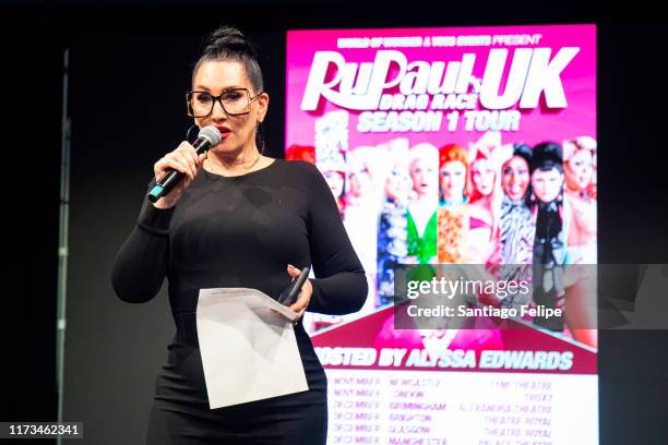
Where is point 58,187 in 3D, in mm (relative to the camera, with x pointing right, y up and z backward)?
(-1466, 189, -4039)

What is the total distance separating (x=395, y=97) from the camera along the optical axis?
363 centimetres

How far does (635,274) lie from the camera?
358 centimetres

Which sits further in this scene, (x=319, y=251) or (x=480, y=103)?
(x=480, y=103)

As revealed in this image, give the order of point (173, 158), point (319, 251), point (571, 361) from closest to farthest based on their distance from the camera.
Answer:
1. point (173, 158)
2. point (319, 251)
3. point (571, 361)

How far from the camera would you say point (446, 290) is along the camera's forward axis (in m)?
3.57

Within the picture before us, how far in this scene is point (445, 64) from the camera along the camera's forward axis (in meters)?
3.62

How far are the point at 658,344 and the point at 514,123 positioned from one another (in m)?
1.24

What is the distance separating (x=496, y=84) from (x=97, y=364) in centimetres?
241

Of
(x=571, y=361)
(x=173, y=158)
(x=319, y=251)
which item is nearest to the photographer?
(x=173, y=158)

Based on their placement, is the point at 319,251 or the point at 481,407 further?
the point at 481,407

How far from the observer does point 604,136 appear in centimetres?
361

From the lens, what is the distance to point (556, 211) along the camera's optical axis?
3.50 metres

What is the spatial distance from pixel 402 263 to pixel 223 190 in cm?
224

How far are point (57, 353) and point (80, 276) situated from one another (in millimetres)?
452

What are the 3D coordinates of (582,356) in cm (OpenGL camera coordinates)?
(115, -62, -351)

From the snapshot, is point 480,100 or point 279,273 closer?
point 279,273

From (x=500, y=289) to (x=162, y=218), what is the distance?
253 centimetres

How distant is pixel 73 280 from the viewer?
12.7 feet

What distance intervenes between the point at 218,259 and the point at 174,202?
14cm

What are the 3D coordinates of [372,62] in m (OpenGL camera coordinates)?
(0.19, 0.77, -3.65)

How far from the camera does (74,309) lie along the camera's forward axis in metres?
3.87

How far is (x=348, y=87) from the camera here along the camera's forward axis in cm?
365
